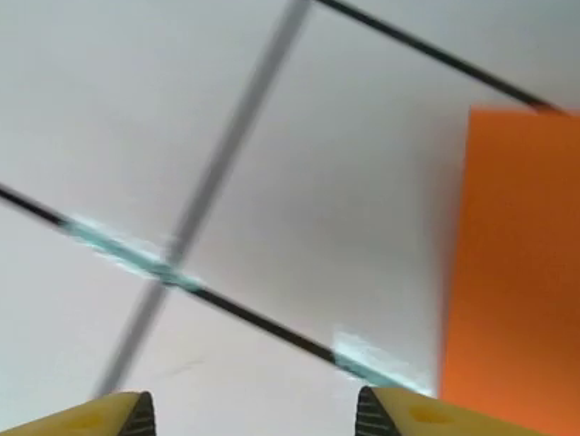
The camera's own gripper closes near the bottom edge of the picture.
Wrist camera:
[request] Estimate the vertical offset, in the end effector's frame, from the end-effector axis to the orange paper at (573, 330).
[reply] 0.04 metres down
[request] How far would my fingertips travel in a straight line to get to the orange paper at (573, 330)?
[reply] 0.13 metres
